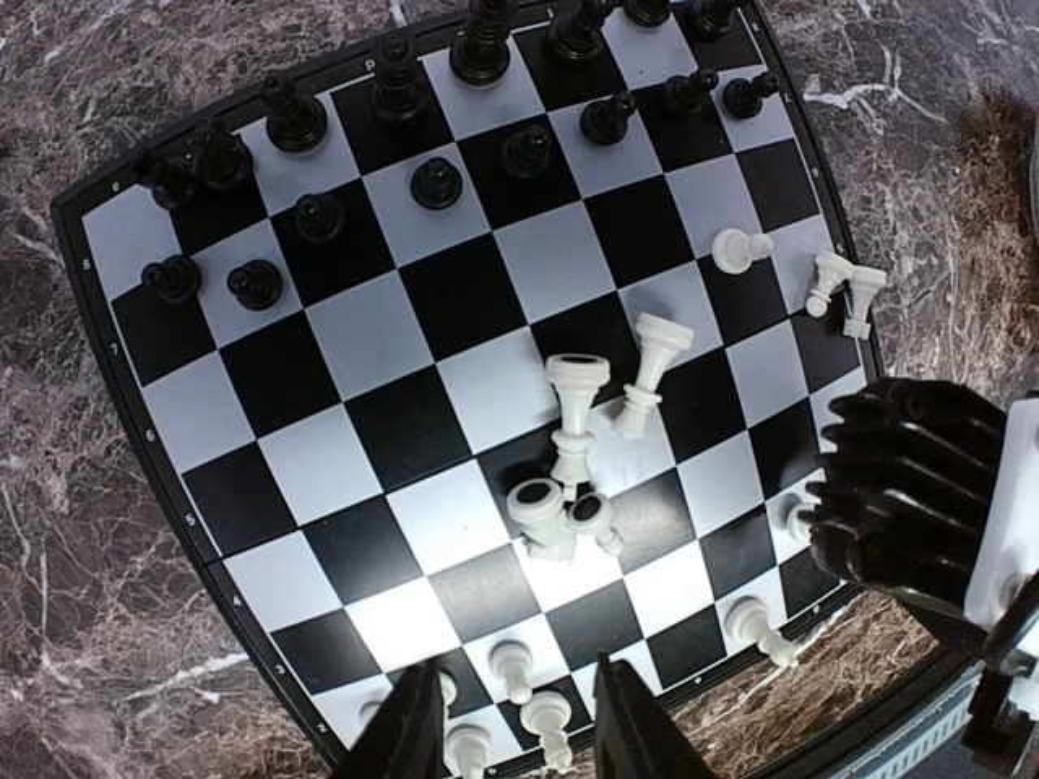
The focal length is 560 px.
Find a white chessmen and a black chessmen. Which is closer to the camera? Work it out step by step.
White chessmen: pixel (661, 340), depth ≈ 16.5 cm
Black chessmen: pixel (297, 120), depth ≈ 14.4 cm
Depths: 14.4 < 16.5
Closer: black chessmen
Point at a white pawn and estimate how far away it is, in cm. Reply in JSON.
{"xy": [546, 713], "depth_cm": 18.5}
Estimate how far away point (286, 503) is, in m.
0.171
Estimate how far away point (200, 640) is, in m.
0.188
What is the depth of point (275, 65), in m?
0.165
